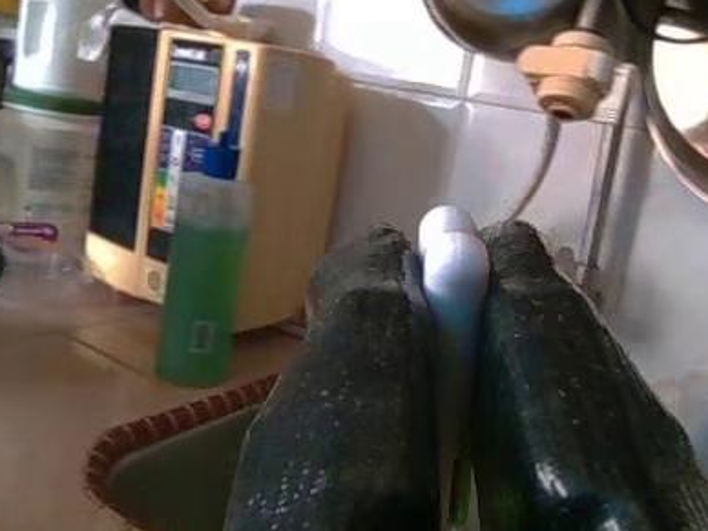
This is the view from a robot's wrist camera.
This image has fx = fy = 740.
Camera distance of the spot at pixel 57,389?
57.2 centimeters
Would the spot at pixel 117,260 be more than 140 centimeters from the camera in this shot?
no
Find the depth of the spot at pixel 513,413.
6.6 centimeters
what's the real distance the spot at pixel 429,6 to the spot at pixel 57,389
44.0 centimeters
